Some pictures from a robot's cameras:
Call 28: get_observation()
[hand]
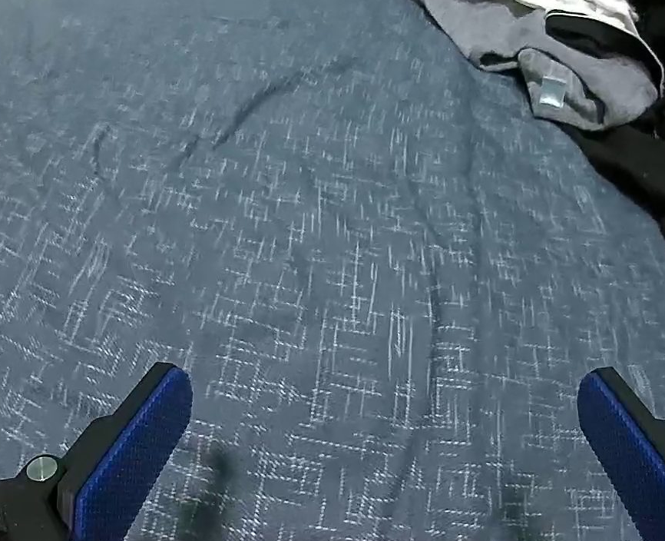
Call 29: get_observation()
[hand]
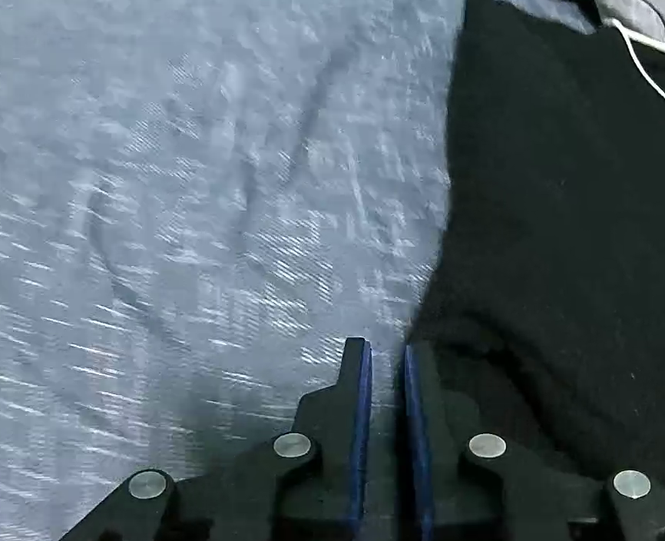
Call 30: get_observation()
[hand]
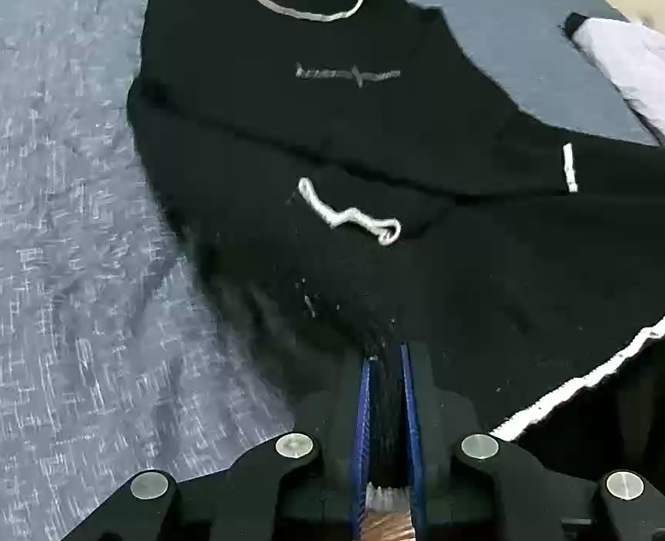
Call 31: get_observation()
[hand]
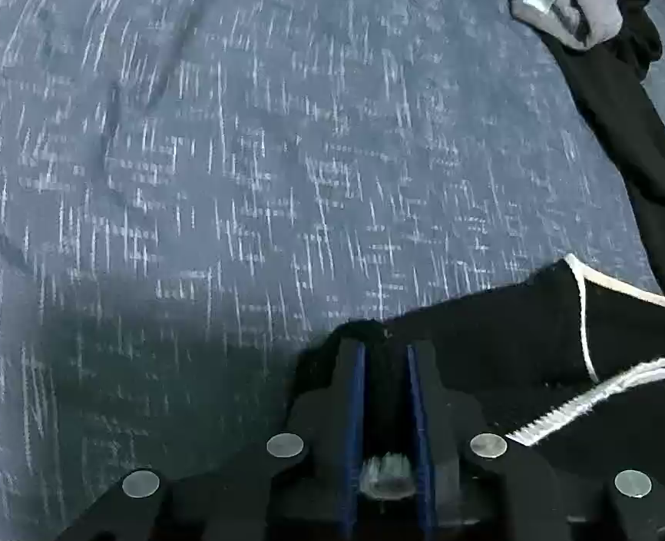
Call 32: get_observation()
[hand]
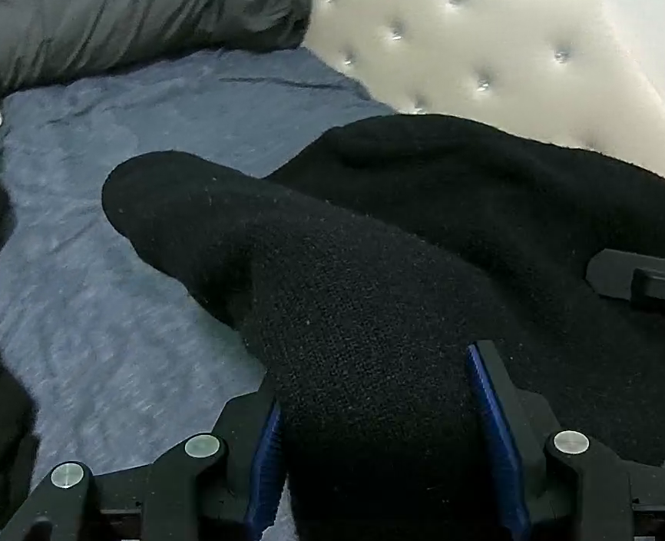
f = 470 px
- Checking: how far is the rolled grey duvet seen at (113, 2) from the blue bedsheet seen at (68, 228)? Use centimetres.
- approx 46.5 centimeters
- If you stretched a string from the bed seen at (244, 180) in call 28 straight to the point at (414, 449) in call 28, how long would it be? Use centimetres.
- Roughly 15.9 centimeters in a straight line.
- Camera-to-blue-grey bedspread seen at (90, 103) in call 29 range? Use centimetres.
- Somewhere near 18.1 centimeters.
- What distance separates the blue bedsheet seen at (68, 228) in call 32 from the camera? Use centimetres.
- Maybe 52.9 centimeters.
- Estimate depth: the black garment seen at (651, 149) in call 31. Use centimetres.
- Roughly 32.5 centimeters.
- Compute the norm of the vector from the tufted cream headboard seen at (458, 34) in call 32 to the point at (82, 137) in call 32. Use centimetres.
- approx 60.5 centimeters
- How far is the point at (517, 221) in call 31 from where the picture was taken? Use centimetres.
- That's 24.3 centimeters.
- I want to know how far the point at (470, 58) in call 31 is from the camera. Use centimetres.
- Depth: 27.0 centimeters.
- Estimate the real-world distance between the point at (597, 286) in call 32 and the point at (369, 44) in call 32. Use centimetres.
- Just about 76.9 centimeters.
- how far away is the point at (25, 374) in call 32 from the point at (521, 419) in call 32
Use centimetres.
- Just about 46.4 centimeters.
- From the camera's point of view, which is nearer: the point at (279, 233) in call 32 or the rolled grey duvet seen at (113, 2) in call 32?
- The point at (279, 233) in call 32, by the look of it.
